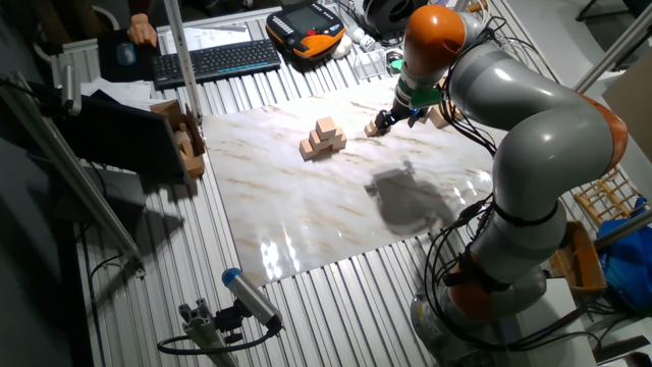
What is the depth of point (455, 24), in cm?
95.8
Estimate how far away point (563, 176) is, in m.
0.71
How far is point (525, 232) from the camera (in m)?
0.82
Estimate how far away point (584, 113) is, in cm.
72.1
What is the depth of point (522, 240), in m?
0.83
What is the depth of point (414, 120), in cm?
131.4
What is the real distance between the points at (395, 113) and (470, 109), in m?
0.38
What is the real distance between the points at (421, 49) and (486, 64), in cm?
17.9
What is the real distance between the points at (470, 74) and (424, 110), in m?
0.42
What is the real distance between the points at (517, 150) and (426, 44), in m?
0.35
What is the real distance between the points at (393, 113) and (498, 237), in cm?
48.5
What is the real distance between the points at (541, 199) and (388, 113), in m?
0.57
